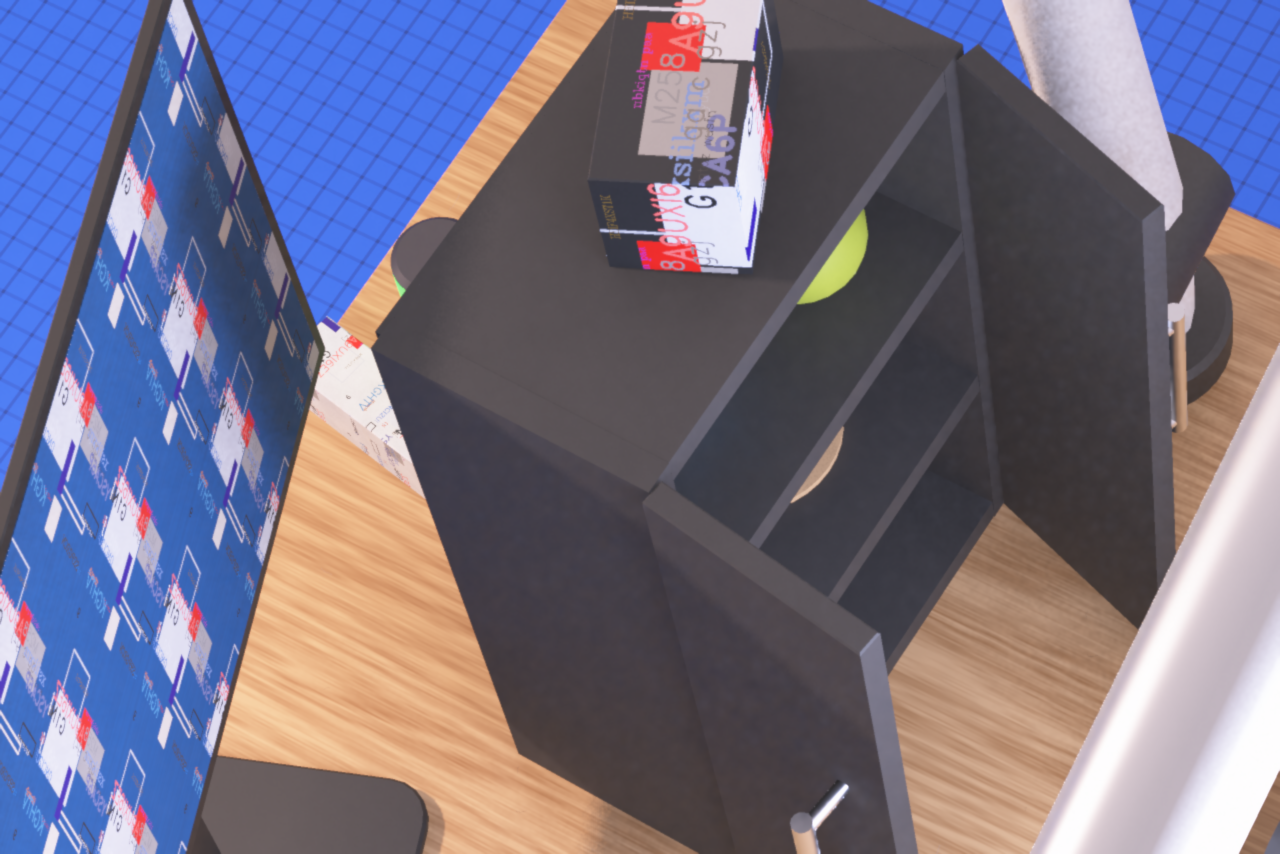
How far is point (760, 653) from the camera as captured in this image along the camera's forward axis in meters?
1.932

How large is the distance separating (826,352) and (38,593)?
0.425 m

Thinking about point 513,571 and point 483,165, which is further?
point 483,165

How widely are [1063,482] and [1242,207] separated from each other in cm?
106.1

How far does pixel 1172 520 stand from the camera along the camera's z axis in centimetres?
219.5

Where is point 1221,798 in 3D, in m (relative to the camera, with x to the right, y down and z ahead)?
(0.220, 0.141, 1.582)

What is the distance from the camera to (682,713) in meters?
2.112

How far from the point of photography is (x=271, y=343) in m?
2.200

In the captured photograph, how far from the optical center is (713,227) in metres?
1.901

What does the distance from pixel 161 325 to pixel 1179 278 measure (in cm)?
58.5

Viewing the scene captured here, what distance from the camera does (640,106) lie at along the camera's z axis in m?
1.894

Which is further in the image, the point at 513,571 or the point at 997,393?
the point at 997,393

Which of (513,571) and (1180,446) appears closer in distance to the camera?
(513,571)

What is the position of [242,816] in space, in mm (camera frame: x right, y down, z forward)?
(-221, 217, 2327)

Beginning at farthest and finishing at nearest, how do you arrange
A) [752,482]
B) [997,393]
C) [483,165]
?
[483,165], [997,393], [752,482]

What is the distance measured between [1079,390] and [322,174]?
1.358 meters

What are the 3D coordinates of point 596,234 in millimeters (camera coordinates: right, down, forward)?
(-20, -90, 1956)

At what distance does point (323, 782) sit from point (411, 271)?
0.950 feet

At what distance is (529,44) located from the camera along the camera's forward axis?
343.2 centimetres

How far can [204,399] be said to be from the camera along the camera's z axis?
6.884 feet

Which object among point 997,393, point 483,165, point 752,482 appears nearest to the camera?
point 752,482

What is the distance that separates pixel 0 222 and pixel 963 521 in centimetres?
129.4

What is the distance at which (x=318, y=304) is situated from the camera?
10.944 feet
